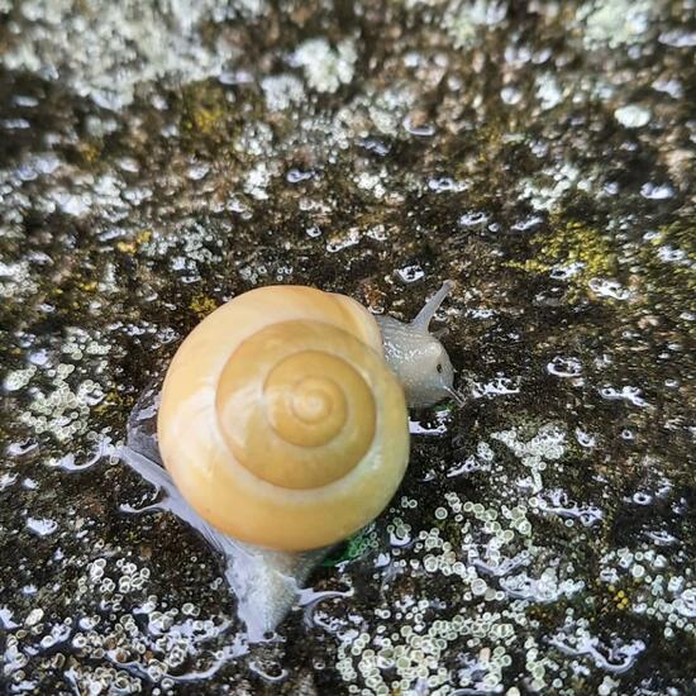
the yellow spiral shell at (284, 418) depth = 8.3 centimeters.
the surface at (198, 104) camera depth = 8.6 centimeters.
sensor-to-surface at (354, 171) distance = 9.0 centimeters.
the surface at (570, 71) observed depth = 8.3 centimeters.
